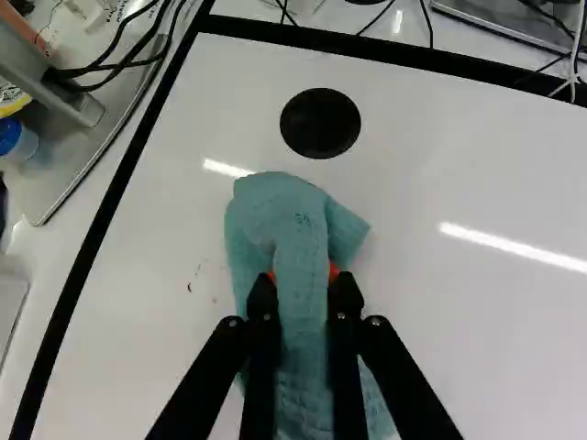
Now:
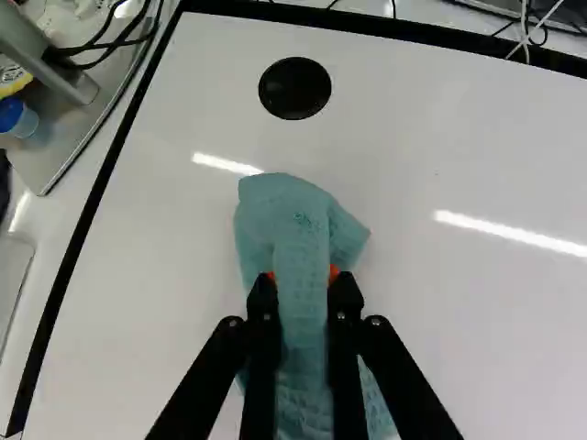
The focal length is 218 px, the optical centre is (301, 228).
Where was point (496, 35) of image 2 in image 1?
[541, 71]
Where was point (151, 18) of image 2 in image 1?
[164, 36]
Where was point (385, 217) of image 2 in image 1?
[422, 277]
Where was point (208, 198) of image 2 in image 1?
[221, 246]
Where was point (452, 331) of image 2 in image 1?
[497, 414]
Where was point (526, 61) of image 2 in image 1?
[571, 100]
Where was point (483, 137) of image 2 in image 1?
[531, 186]
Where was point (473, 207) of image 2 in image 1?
[521, 268]
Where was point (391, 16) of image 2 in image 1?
[427, 44]
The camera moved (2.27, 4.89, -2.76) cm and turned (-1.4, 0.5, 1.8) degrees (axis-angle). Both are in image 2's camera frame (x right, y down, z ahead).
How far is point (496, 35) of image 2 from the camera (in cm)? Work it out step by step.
In image 1: (541, 71)
Lens distortion: too large to triangulate
Depth by eye ≈ 26.2 cm
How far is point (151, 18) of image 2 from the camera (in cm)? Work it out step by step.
In image 1: (164, 36)
Lens distortion: too large to triangulate
Depth by eye ≈ 34.9 cm
